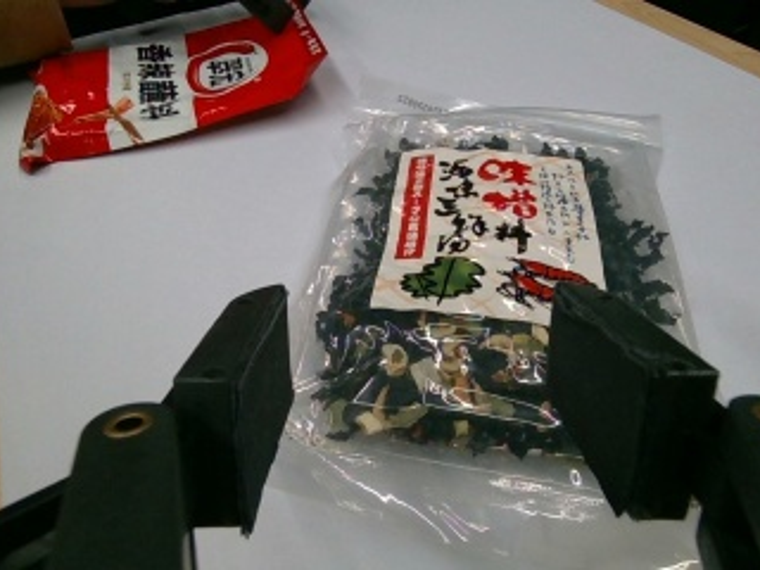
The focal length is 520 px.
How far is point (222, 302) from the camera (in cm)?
25.7
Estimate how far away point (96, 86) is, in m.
0.373
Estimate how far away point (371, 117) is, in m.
0.344
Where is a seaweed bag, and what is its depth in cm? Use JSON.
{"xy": [497, 205], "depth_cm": 25.7}
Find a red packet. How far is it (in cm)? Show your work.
Location: (124, 96)
Edges: (29, 118), (324, 45)
Apparent span = √((324 - 29)² + (118 - 45)²) = 304 px
True span ≈ 20.5 cm
Depth = focal length · true span / apparent span = 520 · 20.5 / 304 = 35.1 cm
